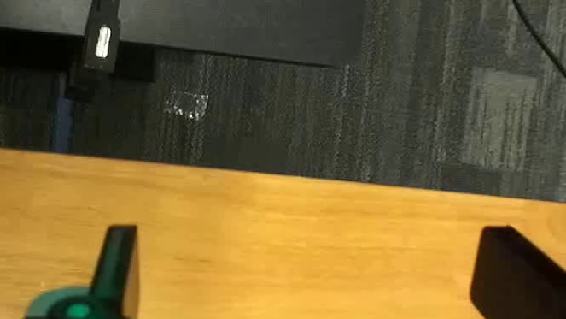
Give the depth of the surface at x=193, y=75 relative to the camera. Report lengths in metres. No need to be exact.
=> The camera is 1.10 metres from the surface at x=193, y=75.
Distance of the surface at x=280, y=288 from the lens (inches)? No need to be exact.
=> 18 inches or so.
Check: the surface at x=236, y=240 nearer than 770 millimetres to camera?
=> Yes
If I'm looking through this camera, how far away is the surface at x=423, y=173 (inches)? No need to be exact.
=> About 50 inches.
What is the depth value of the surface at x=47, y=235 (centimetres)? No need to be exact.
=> The depth is 40 centimetres.
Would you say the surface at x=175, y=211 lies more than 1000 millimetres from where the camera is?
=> No
